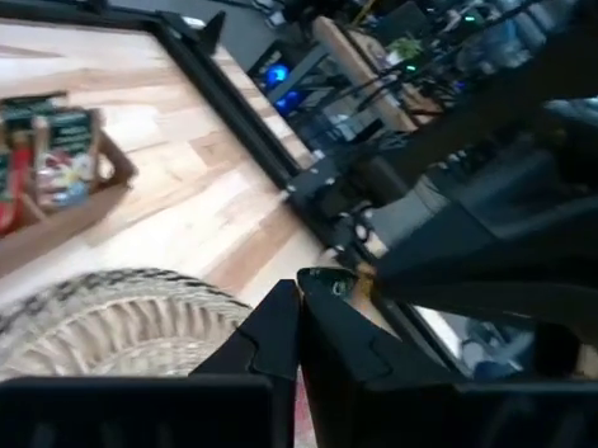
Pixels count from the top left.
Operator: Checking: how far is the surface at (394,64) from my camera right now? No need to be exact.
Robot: approx. 236 centimetres
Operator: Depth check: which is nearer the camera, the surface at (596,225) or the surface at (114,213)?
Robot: the surface at (596,225)
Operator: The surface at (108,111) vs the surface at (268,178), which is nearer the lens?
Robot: the surface at (108,111)
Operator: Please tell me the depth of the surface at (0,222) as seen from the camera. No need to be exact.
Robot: approx. 23 centimetres
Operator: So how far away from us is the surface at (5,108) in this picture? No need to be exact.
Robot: approx. 24 centimetres
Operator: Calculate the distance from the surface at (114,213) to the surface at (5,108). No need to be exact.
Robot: approx. 13 centimetres
